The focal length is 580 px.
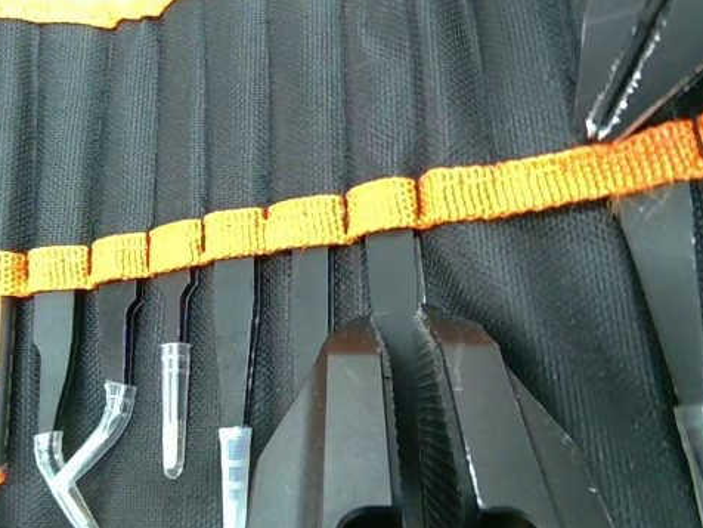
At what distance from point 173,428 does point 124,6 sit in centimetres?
10.0

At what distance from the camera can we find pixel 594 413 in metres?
0.09

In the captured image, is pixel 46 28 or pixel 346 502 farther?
pixel 46 28

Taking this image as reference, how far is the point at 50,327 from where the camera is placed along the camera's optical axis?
0.12 meters

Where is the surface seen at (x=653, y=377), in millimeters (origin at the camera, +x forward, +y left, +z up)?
(87, -46, -17)

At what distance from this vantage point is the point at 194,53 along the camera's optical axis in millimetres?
131

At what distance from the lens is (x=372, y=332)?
9.0cm

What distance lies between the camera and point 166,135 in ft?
0.42

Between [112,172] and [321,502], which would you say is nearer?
[321,502]

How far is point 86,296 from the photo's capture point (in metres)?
0.13

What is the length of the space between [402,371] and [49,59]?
0.376 ft

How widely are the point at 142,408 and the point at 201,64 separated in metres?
0.07

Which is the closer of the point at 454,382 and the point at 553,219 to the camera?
the point at 454,382

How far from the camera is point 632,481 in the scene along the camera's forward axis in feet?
0.28

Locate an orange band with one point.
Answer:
(526, 181)

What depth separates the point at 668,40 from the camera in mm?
82

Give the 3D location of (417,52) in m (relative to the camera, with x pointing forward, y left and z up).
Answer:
(0.107, -0.012, 0.039)

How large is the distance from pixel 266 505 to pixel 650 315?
0.06 m
